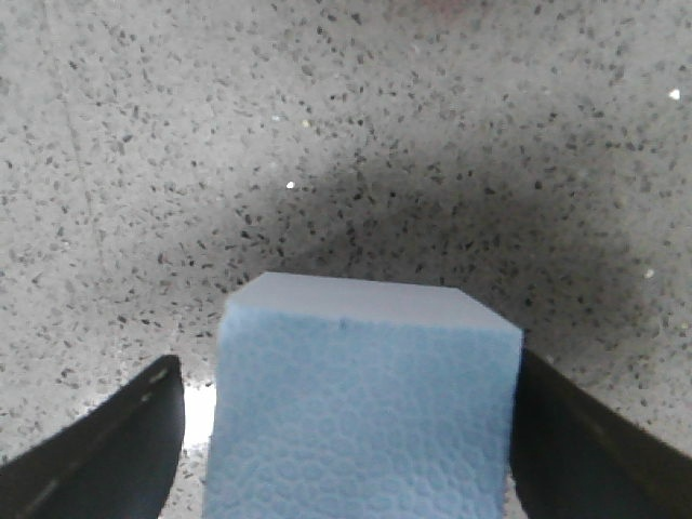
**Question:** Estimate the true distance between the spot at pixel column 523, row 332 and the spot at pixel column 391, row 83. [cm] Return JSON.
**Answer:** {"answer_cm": 8.6}

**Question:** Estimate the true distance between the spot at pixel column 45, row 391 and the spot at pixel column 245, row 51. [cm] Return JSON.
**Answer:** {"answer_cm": 12.0}

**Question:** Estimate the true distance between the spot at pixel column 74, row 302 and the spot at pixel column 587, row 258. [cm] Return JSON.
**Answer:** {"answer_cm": 15.7}

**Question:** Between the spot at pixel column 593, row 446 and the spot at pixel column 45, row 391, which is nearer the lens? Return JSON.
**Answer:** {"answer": "spot at pixel column 593, row 446"}

